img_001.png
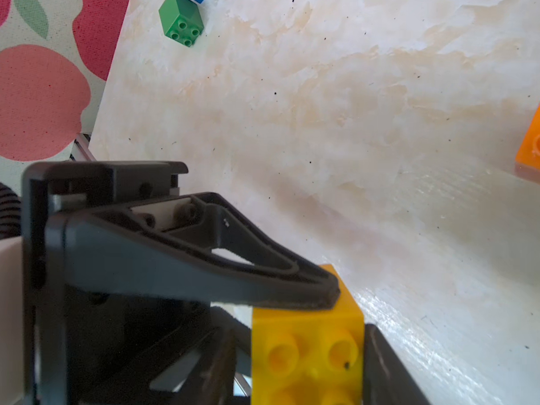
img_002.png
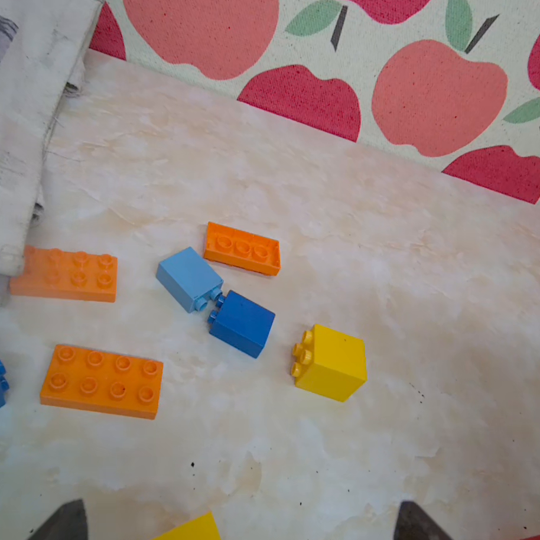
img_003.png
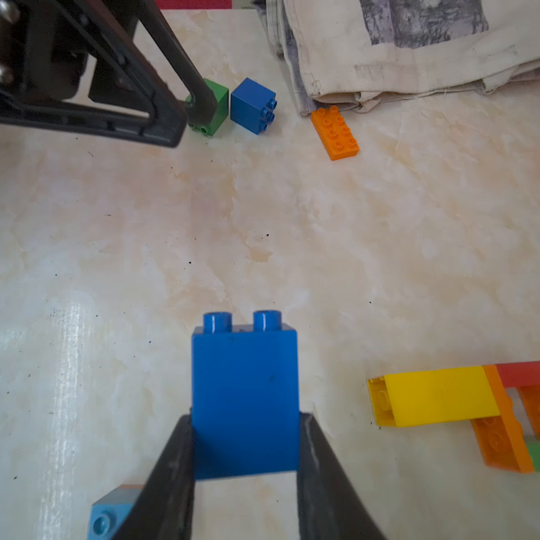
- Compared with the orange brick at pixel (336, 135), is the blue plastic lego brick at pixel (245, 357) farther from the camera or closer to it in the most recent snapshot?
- Closer
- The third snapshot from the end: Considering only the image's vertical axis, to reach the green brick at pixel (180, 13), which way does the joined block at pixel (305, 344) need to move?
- Up
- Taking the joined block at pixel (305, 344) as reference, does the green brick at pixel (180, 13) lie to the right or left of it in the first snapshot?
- Left
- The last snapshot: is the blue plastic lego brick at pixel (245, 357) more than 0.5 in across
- Yes
